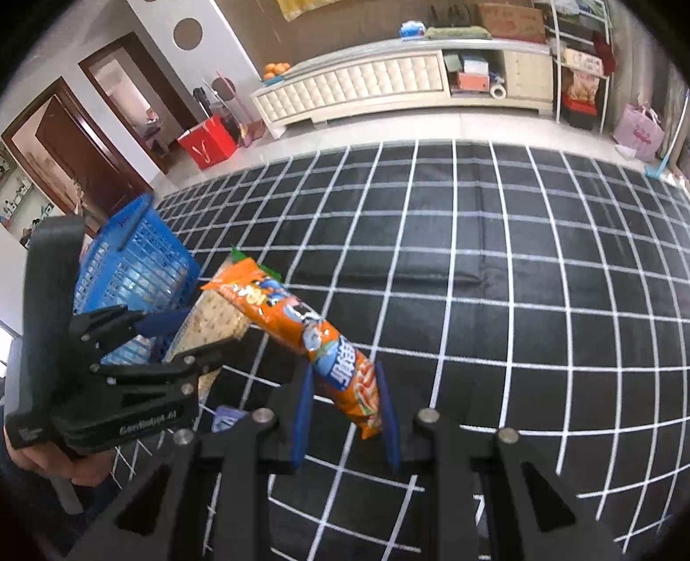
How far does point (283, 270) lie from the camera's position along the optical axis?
0.894 ft

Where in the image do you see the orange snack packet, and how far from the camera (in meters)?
(308, 339), 0.108 meters

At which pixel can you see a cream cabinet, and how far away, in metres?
(388, 88), 1.154 metres

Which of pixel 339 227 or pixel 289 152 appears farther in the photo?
pixel 289 152

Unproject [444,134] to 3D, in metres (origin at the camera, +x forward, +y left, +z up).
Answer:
(1.042, -0.448, 0.669)

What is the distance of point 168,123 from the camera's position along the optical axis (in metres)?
2.771

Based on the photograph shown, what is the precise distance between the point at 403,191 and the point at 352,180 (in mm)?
74

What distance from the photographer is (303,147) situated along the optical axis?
54.53 inches

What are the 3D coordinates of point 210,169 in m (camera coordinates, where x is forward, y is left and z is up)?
(1.791, 1.035, 0.872)

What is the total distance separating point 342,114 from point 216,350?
5.138 ft

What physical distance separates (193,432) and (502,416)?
6.76 inches

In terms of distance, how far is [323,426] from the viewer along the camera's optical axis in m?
0.175

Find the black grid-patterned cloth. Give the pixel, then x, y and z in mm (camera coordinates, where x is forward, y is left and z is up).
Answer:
[498,304], at (180, -116, -17)

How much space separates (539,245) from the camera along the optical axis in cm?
19.0

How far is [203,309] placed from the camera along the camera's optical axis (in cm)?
19.7

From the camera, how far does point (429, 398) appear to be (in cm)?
16.3

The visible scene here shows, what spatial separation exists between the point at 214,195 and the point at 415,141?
0.360 m

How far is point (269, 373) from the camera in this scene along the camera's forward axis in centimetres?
21.4

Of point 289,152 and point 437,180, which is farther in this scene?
point 289,152
